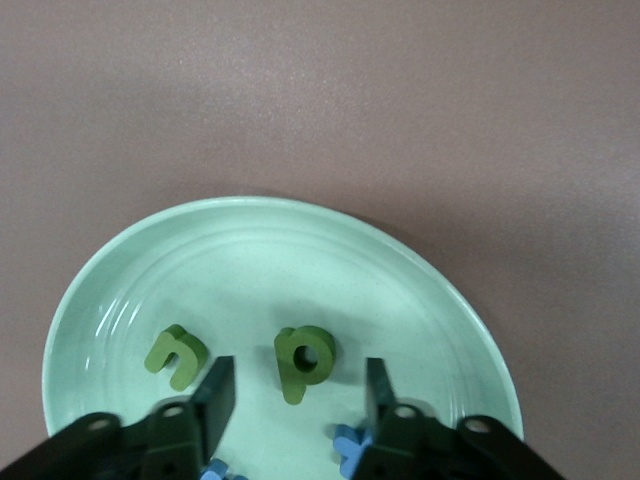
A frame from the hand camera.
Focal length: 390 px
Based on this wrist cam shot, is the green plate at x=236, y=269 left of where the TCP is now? Yes
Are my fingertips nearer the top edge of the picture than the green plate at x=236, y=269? No
